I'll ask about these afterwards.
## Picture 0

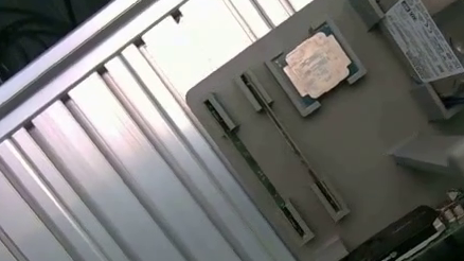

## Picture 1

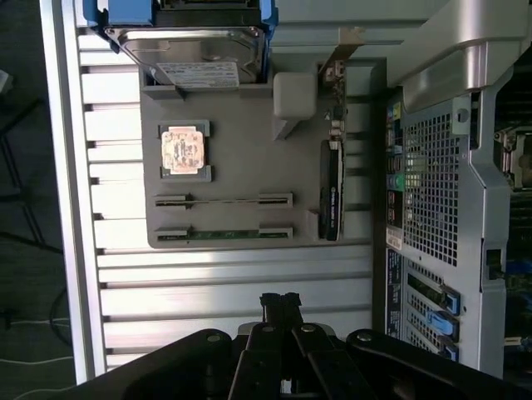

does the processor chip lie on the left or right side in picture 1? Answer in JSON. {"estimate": "left"}
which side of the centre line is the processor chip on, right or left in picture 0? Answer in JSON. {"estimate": "right"}
